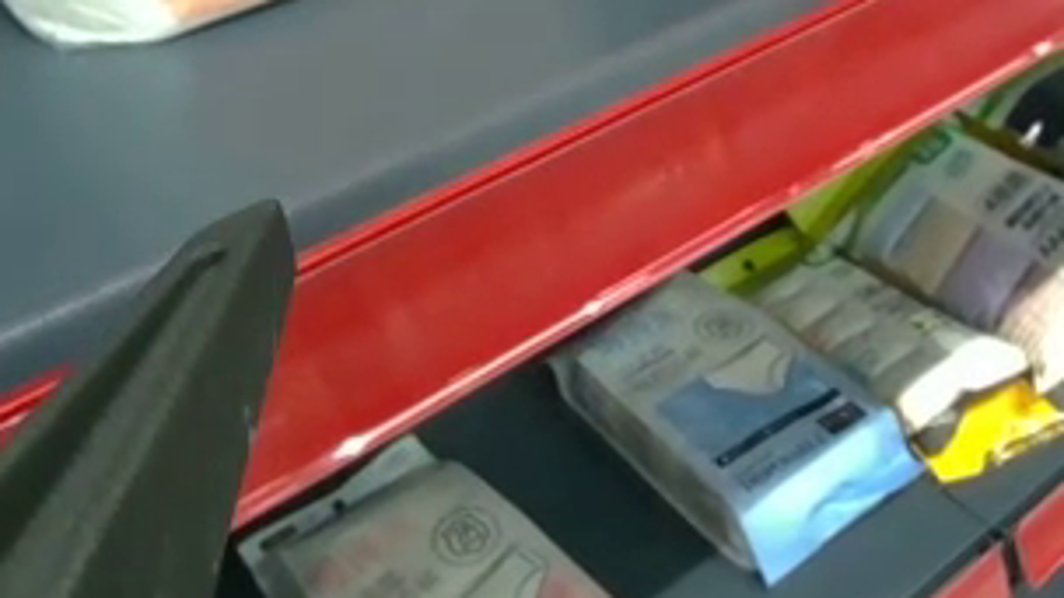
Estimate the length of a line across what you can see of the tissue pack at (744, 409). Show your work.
Actual size ≈ 12.7 cm
Endpoints: (663, 490), (807, 347)
Apparent size = sqrt((807 - 663)^2 + (490 - 347)^2) = 203 px
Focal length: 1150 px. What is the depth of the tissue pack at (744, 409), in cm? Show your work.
Depth = focal length * actual size / apparent size = 1150 * 12.7 / 203 = 71.9 cm
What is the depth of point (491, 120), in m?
0.239
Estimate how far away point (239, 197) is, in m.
0.222
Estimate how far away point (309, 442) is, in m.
0.224
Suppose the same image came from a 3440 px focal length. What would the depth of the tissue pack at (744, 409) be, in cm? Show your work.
Depth = focal length * actual size / apparent size = 3440 * 12.7 / 203 = 215.2 cm
